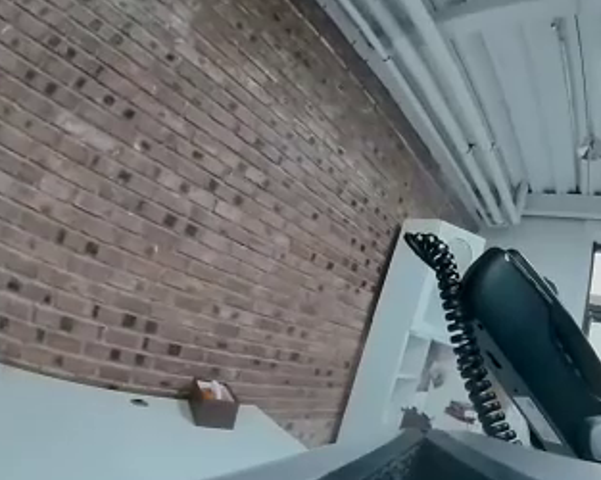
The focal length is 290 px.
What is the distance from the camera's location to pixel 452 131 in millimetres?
1657

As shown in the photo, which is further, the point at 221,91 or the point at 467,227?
the point at 467,227

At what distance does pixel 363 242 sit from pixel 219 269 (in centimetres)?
80.7

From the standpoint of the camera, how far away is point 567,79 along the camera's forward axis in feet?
3.949

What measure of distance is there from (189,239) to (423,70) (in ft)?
4.512

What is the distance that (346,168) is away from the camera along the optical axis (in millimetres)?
1535

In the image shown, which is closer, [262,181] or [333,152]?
[262,181]

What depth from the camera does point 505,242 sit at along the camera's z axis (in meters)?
2.282

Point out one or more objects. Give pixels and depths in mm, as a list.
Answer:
- handset (546, 350): 97 mm

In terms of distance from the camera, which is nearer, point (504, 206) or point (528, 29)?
point (528, 29)

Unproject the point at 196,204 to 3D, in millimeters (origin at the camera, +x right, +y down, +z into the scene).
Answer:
(-377, -130, 1124)

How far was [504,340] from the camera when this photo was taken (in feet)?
0.352

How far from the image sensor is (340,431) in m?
1.443

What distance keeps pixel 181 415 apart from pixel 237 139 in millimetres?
1002

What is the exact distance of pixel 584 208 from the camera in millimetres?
1776

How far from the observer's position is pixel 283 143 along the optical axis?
131.5 centimetres

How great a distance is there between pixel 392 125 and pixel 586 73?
1.259m

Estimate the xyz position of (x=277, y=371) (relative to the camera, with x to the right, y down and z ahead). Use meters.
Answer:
(-0.134, 0.597, 1.315)
